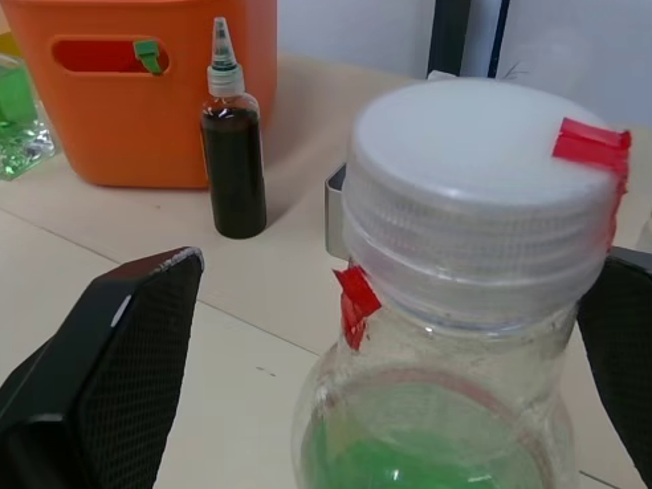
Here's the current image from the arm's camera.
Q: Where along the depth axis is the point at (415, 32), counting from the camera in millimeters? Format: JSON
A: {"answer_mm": 730}
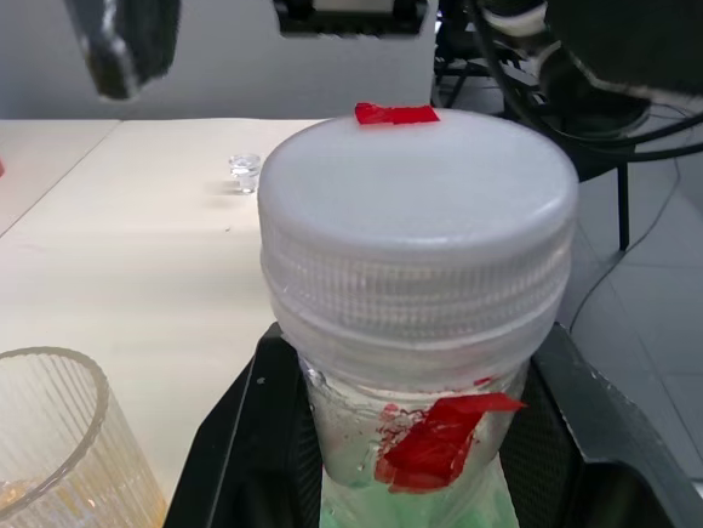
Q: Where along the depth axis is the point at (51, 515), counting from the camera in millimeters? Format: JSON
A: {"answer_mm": 134}
